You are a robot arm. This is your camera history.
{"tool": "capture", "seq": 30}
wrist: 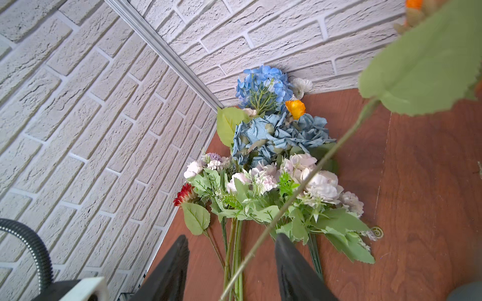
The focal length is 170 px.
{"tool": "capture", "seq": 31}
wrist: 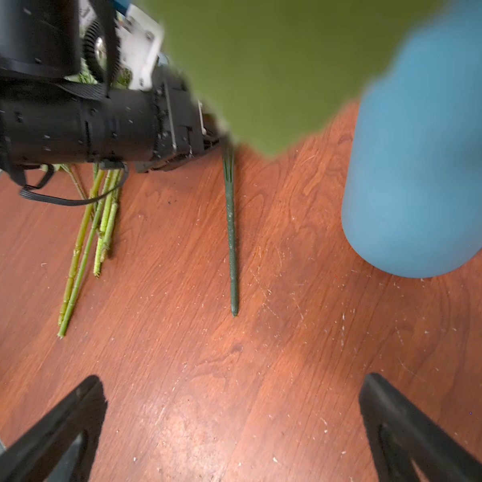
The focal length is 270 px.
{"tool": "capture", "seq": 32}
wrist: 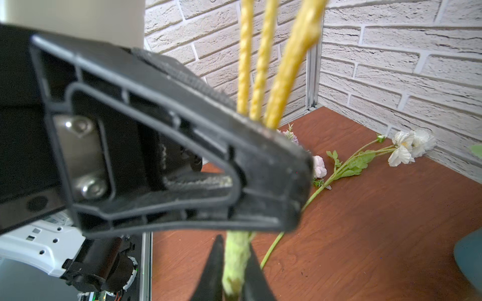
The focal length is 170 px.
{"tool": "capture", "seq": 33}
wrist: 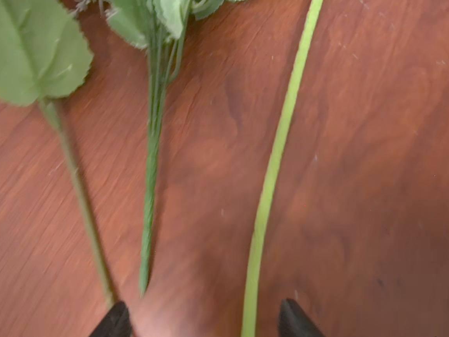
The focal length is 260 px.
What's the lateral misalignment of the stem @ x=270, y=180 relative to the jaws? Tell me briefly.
Probably 40mm to the right.
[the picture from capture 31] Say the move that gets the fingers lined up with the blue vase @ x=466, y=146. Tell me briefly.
Move 85mm to the right and 71mm up.
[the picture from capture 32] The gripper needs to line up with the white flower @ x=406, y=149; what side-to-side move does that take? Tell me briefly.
366mm to the right, approximately.
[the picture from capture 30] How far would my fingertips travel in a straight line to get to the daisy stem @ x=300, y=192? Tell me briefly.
Looks like 151mm.
